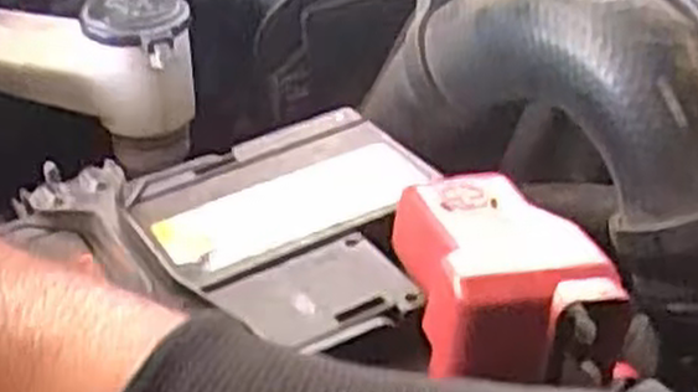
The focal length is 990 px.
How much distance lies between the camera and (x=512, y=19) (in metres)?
0.455

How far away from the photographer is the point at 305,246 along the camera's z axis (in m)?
0.381

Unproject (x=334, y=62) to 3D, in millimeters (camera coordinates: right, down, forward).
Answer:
(-9, -84, 625)

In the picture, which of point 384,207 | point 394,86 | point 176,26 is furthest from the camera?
point 394,86

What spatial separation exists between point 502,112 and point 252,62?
185 mm

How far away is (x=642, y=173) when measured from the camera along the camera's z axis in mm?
416

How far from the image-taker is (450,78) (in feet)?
1.637

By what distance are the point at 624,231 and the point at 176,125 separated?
226 millimetres

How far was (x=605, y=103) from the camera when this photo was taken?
0.422m

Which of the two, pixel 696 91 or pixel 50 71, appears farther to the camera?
pixel 50 71

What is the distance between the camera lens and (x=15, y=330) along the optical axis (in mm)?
201

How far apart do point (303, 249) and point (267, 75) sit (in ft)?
0.855

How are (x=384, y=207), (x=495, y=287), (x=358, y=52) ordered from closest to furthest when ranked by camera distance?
(x=495, y=287) < (x=384, y=207) < (x=358, y=52)

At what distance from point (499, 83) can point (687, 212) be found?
122 mm

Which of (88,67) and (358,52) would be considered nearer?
(88,67)

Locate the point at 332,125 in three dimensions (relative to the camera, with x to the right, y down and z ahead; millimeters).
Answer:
(-7, -32, 454)

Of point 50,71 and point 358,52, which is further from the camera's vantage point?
point 358,52

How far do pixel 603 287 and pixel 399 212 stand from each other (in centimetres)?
9.5

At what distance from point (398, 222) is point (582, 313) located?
94 mm

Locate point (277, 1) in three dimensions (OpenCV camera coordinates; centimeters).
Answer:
(-4.4, -11.7, 60.2)

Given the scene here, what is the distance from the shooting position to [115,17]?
47.7 centimetres

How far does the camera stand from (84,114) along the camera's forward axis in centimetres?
49.4

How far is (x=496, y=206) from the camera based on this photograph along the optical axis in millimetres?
371
